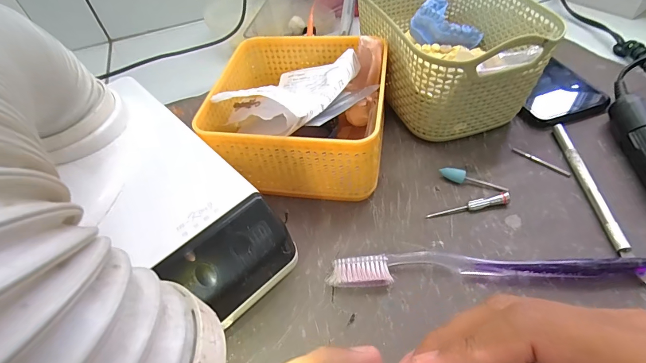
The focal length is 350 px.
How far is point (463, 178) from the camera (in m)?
0.263
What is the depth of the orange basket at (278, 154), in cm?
28.9
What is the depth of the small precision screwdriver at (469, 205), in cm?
25.2
